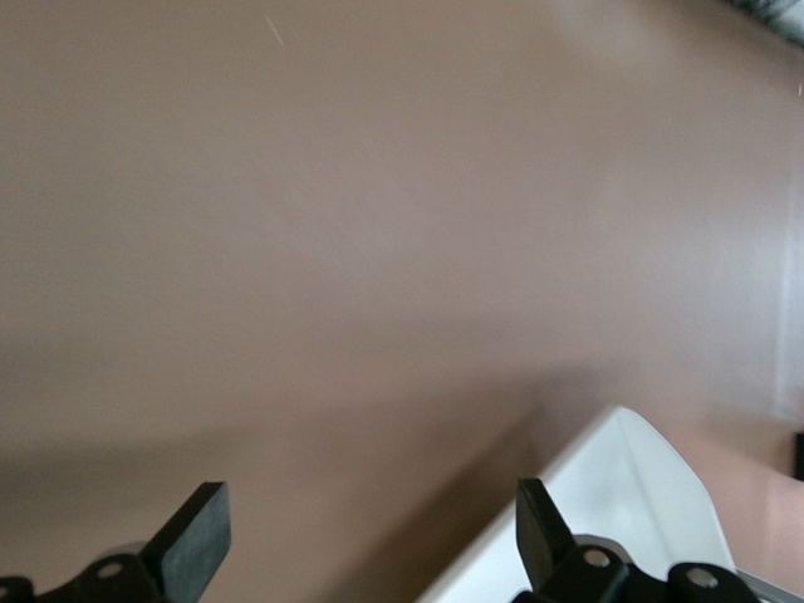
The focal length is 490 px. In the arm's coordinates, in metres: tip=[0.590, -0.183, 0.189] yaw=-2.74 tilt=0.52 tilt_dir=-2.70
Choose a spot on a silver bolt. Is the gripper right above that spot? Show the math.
Silver bolt: pixel (699, 577)
Where the gripper would land: (252, 384)
Offset right in the picture ≈ 0.026 m
Offset up in the picture ≈ 0.012 m, after correcting for the viewing angle (in raw pixels, the point is below the landing spot)
Picture right, in the arm's axes = (cos(yaw), sin(yaw)) = (cos(-2.74), sin(-2.74)) = (-0.920, -0.391)
Picture up, in the arm's axes = (-sin(yaw), cos(yaw)) = (0.391, -0.920)
Move = offset right × picture right + offset up × picture up = 0.026 × (-0.920, -0.391) + 0.012 × (0.391, -0.920) = (-0.019, -0.021) m
New position = tip + move = (0.590, -0.183) + (-0.019, -0.021) = (0.571, -0.204) m
Distance to move = √((-0.019)² + (-0.021)²) = 0.028 m
Lined up (within 0.02 m)? 0.028 ≥ 0.02, so no
